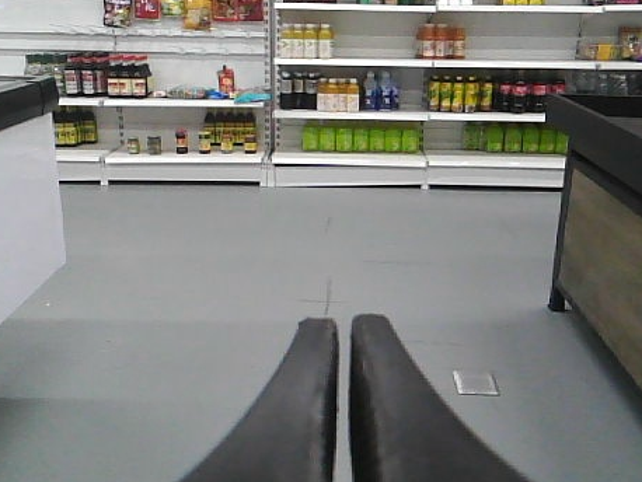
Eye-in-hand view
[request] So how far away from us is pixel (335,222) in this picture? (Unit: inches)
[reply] 131.6 in
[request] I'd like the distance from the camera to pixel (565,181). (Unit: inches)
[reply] 88.5 in
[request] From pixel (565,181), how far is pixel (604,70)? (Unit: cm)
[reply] 197.8 cm
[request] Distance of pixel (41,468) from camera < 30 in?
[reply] no
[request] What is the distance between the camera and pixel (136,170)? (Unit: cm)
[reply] 393.2 cm
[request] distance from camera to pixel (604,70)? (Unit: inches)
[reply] 152.6 in
